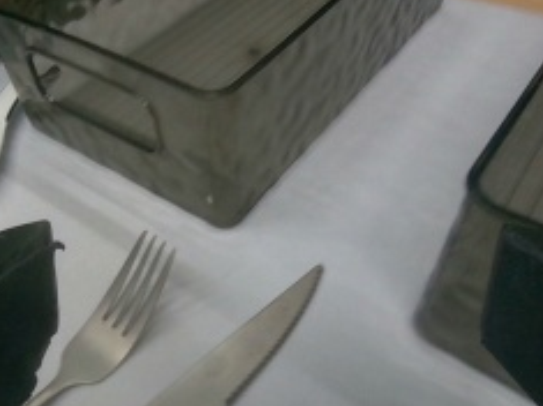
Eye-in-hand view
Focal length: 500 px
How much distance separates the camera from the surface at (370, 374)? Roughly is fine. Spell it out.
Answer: Nineteen centimetres
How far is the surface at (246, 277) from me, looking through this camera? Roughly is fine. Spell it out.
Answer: Twenty-one centimetres
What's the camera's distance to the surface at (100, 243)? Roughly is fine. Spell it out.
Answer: Twenty-two centimetres
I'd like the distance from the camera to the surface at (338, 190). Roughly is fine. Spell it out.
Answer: Twenty-five centimetres
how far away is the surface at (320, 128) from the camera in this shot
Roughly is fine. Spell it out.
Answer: Twenty-seven centimetres
